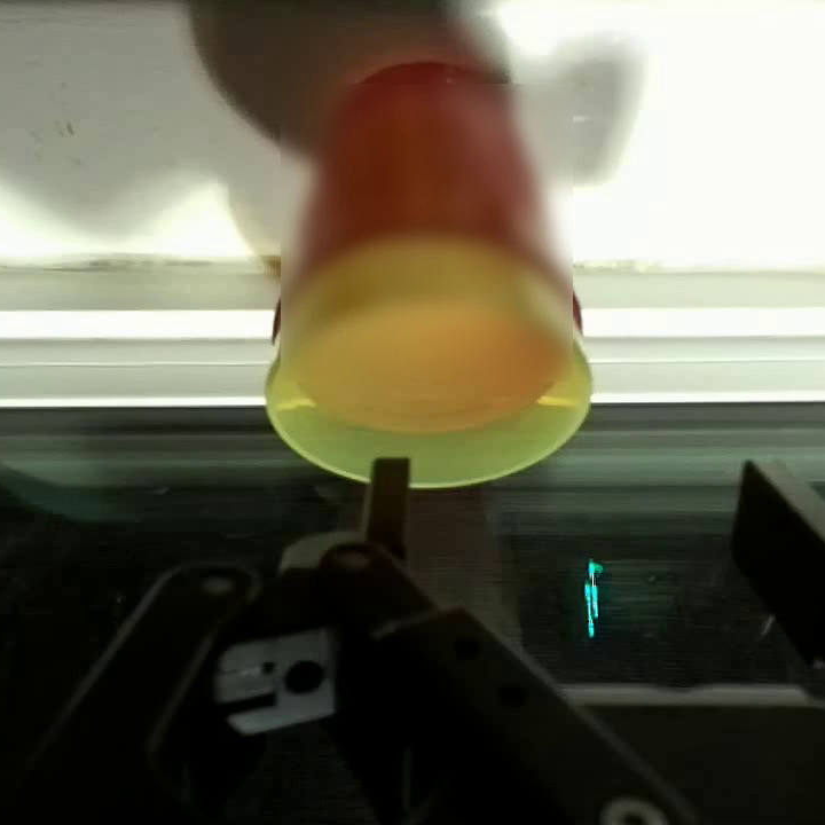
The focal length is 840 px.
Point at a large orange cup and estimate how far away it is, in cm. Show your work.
Position in the image: (427, 370)
Edges: (302, 255), (575, 300)
Apparent span = sqrt((575 - 302)^2 + (300 - 255)^2) = 277 px
Real span: about 6.4 cm
Distance from the camera = focal length * real span / apparent span = 840 * 6.4 / 277 = 19.4 cm
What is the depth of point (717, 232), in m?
0.290
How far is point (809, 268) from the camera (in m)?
0.304
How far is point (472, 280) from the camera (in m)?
0.175
